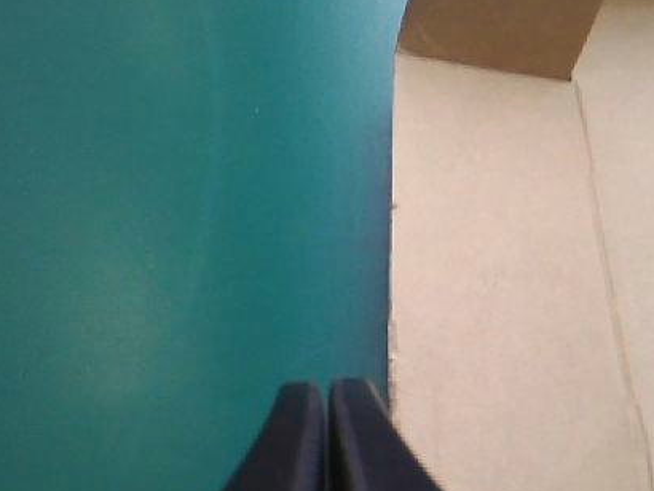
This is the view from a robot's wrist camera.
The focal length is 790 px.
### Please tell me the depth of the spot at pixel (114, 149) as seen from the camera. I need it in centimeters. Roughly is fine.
Somewhere near 45cm.

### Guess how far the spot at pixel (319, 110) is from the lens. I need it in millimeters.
Approximately 446mm.

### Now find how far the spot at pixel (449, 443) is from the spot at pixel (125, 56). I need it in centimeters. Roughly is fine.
The distance is about 31cm.

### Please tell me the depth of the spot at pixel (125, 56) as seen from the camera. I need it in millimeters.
Maybe 493mm.

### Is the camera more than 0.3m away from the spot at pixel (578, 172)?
yes

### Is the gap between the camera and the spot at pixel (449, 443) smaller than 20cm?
no

